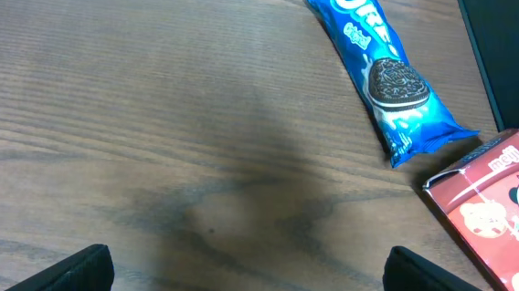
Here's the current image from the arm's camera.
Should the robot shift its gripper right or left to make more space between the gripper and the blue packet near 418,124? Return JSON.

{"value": "left"}

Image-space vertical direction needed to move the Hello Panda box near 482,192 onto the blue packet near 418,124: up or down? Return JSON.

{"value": "up"}

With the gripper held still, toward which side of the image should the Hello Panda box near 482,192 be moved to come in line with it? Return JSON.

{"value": "left"}

